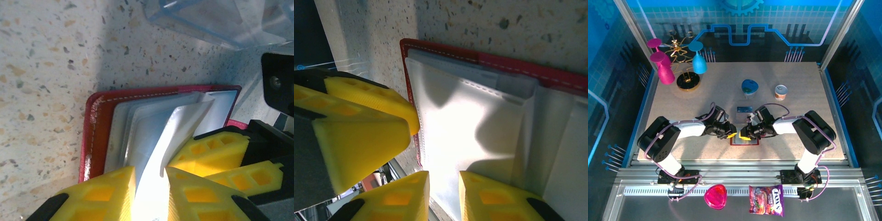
| jaw alignment to the card holder seen at 94,133 | 23 mm left / 30 mm up |
